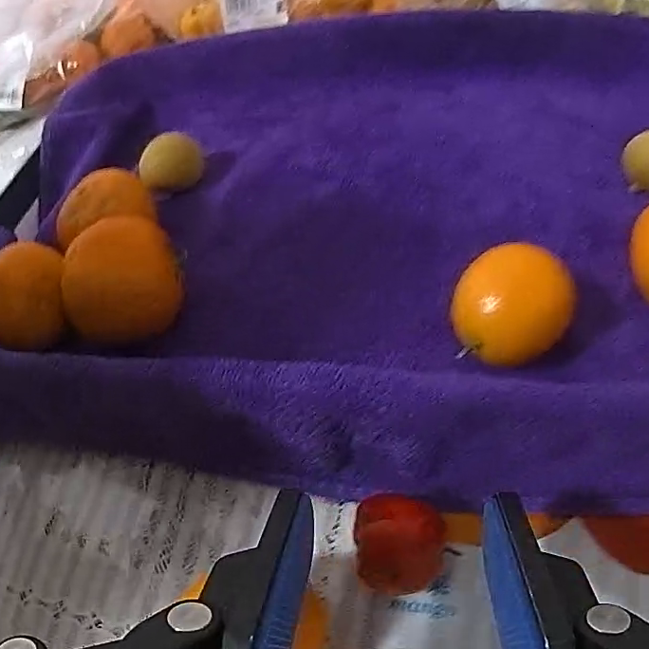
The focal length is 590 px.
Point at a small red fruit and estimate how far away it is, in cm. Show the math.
Position in the image: (399, 542)
Endpoints: (354, 541), (444, 551)
Apparent size = sqrt((444 - 354)^2 + (551 - 541)^2) = 91 px
True size ≈ 2.0 cm
Depth = focal length * true size / apparent size = 590 * 2.0 / 91 = 13.0 cm
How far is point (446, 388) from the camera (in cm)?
12.5
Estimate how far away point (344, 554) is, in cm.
14.5
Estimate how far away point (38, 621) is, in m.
0.140
